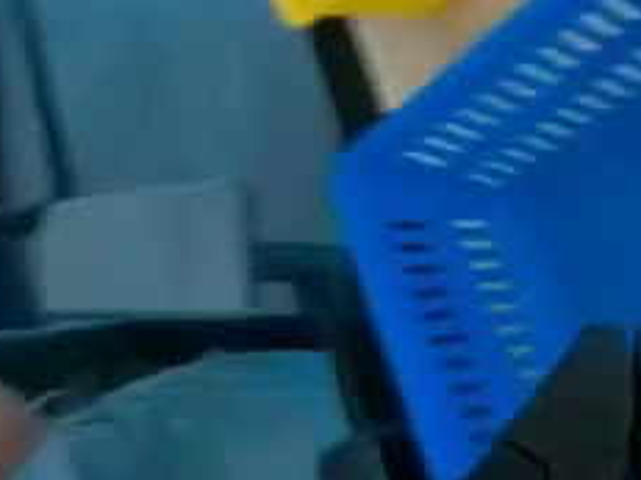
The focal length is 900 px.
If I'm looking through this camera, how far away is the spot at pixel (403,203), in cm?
about 26 cm

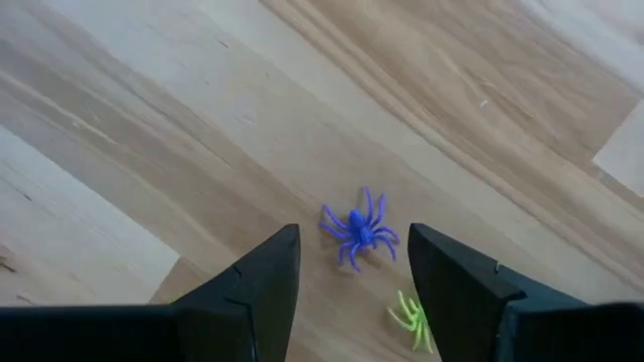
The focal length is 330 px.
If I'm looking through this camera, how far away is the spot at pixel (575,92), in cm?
about 13 cm

